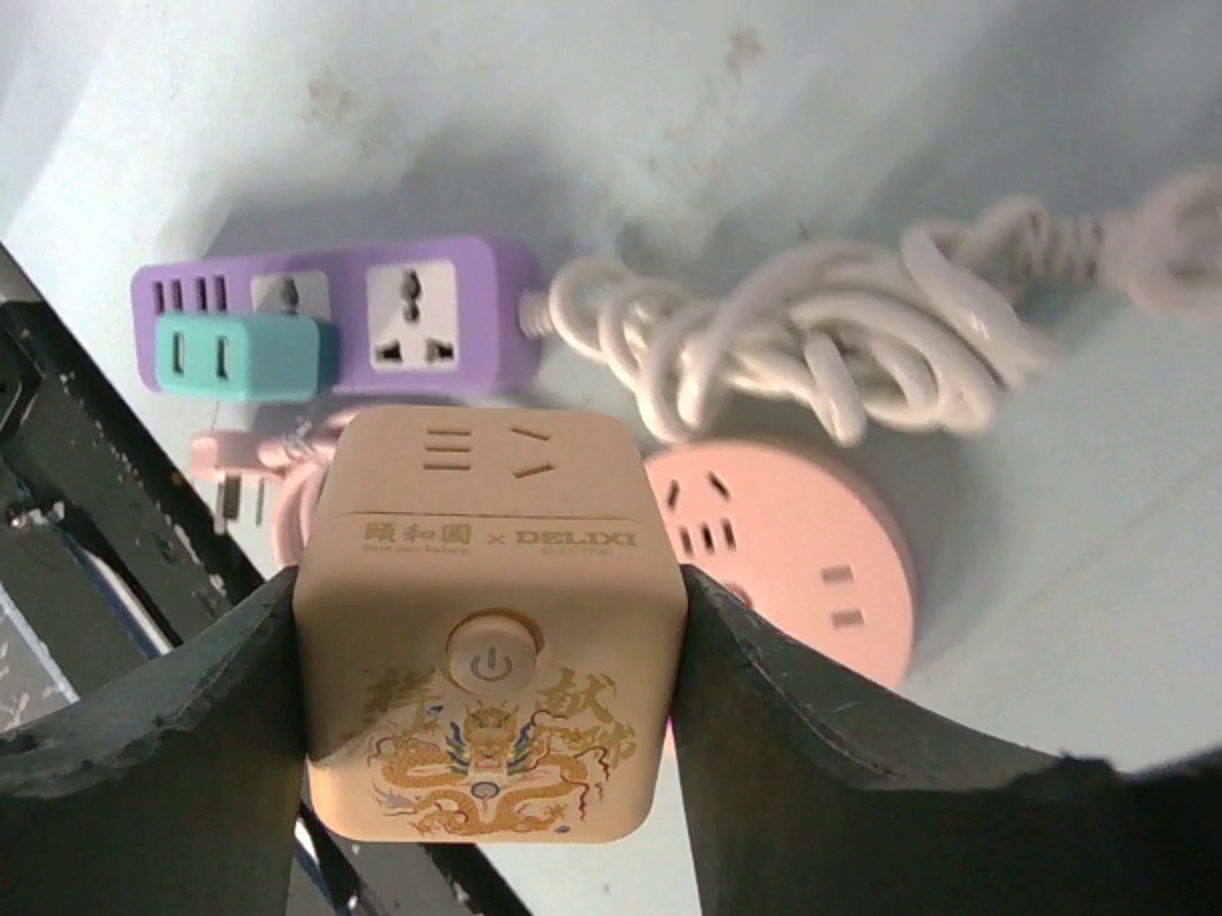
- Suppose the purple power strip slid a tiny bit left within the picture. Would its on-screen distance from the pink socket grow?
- Yes.
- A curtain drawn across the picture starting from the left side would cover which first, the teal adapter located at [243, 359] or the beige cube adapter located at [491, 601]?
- The teal adapter.
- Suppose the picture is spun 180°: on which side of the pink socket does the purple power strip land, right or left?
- Right.
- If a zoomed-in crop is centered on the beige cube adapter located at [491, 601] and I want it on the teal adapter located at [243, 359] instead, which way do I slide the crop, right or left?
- Left.
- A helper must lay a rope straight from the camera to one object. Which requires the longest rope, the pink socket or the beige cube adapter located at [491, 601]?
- The pink socket.
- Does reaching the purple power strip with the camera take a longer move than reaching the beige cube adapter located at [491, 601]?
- Yes.
